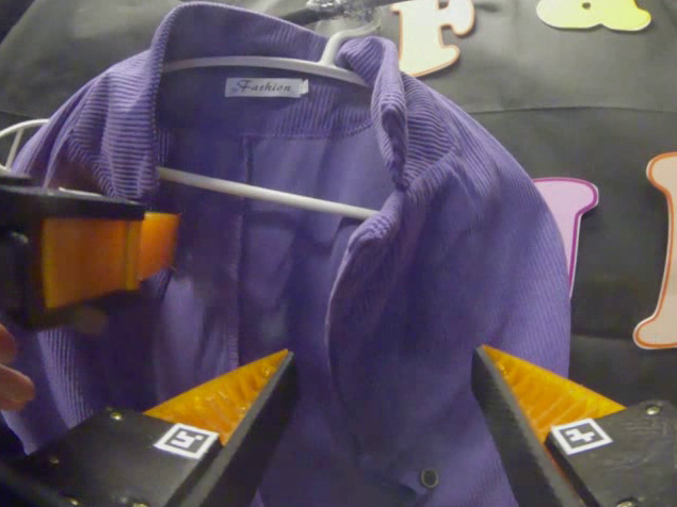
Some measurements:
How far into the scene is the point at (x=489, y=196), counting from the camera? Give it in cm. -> About 16 centimeters
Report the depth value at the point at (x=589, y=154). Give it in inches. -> About 14 inches
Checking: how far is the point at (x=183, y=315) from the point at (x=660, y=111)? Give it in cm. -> About 62 centimeters
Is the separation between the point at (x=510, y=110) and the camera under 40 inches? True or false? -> True
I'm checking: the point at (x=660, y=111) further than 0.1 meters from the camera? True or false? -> True
